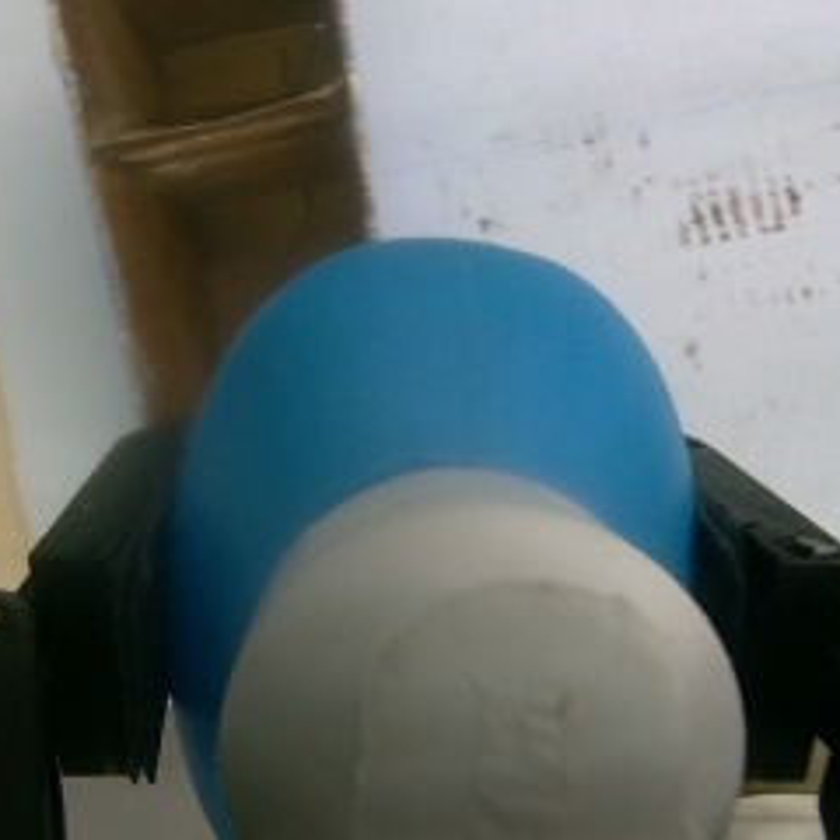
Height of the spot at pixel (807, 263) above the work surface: 0 mm
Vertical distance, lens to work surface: 464 mm
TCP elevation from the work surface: 353 mm
